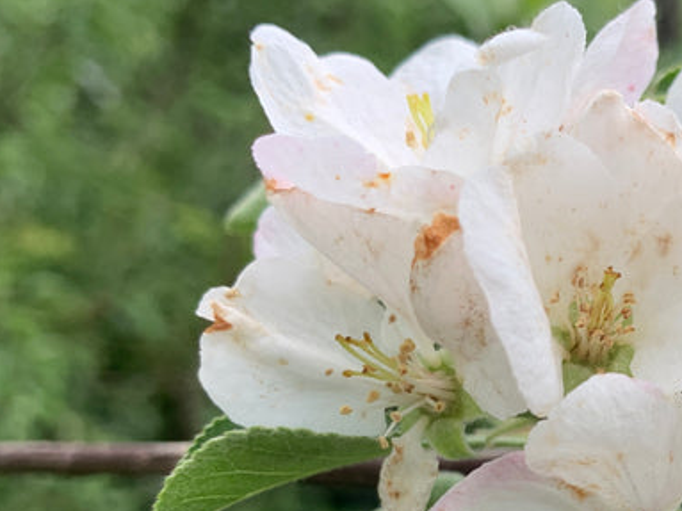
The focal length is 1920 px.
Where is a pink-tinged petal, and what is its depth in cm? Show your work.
Pixel: (510, 287)
Edge pixels: (478, 175), (547, 410)
Size in the image = √((547 - 478)² + (410 - 175)²) = 245 px
Actual size ≈ 2.3 cm
Depth = focal length · actual size / size in the image = 1920 · 2.3 / 245 = 18.0 cm
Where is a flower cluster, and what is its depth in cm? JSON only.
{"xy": [592, 356], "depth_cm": 20.0}
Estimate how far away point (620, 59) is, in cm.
19.7
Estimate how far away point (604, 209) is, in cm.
19.4
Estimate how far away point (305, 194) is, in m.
0.191
